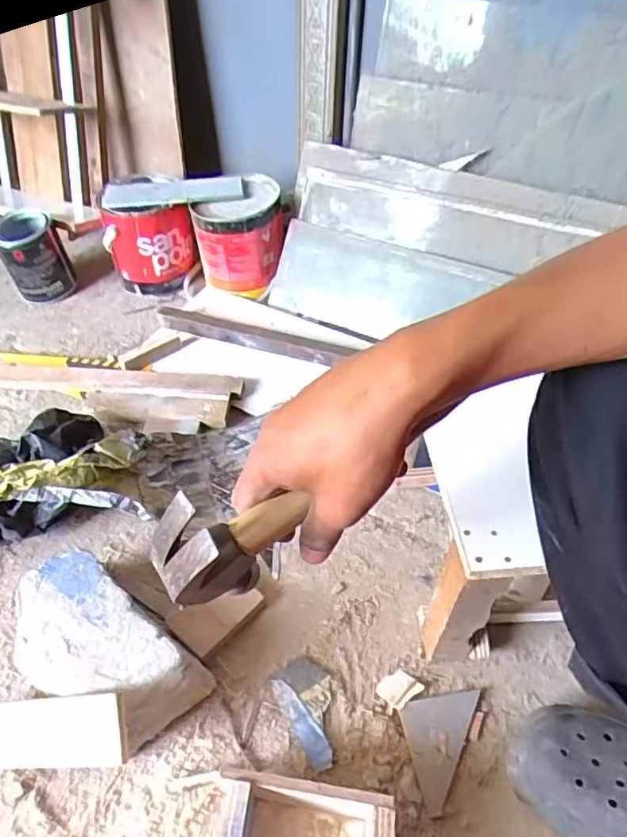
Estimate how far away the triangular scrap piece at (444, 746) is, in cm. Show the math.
Edges: (473, 689), (430, 817)
Real size ≈ 13.2 cm
Size in pixels = √((473 − 430)² + (817 − 689)²) = 135 px
Focal length ≈ 580 px
Distance = focal length × real size ÷ size in pixels = 580 × 13.2 ÷ 135 = 56.7 cm
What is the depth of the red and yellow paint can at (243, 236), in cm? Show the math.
Edges: (254, 173), (254, 299)
Real size ≈ 22.1 cm
Size in pixels = 299 − 173 = 126 px
Distance = focal length × real size ÷ size in pixels = 580 × 22.1 ÷ 126 = 101.7 cm
